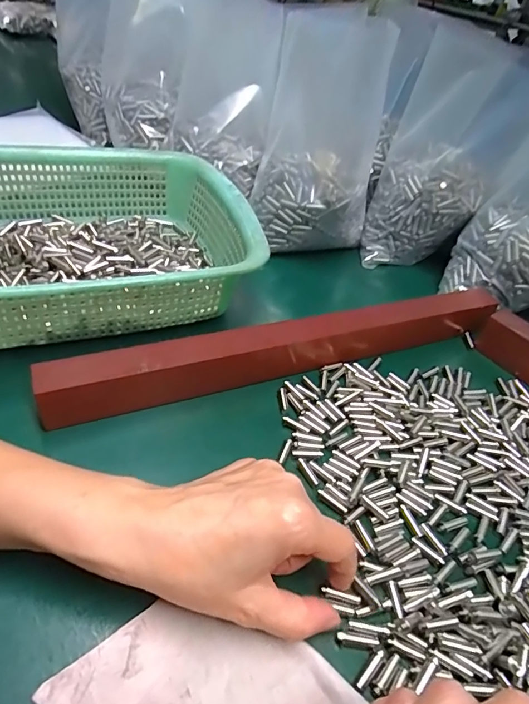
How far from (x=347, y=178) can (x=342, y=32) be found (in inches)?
5.02

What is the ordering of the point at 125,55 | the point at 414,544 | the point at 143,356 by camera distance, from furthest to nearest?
the point at 125,55, the point at 143,356, the point at 414,544

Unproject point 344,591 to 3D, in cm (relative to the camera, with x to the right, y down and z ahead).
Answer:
(4.3, 12.8, 23.6)

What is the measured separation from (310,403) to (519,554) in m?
0.16

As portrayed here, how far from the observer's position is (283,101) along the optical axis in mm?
460

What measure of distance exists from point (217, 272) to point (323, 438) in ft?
0.47

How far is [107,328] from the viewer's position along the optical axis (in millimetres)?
341

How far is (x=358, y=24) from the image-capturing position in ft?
1.31

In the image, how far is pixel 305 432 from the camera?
31.2cm

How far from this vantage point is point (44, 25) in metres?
1.05

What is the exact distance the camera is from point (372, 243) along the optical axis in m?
0.51

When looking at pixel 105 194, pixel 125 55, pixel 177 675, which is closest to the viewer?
pixel 177 675

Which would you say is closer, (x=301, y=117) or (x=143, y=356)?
(x=143, y=356)

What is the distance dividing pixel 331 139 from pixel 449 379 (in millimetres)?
295

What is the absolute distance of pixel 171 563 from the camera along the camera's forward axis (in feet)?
0.63

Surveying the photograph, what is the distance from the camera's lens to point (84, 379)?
10.81 inches

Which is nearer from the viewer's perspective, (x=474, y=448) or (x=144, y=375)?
(x=144, y=375)

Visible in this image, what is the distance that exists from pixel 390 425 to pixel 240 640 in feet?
0.58

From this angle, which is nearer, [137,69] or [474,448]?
[474,448]

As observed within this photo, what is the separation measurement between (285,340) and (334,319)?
0.05 meters

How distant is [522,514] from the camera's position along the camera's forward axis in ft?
0.94

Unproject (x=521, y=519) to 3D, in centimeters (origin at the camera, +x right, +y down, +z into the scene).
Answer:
(16.6, 10.8, 28.5)

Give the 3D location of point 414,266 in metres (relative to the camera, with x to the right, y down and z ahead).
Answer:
(0.177, -0.102, 0.522)
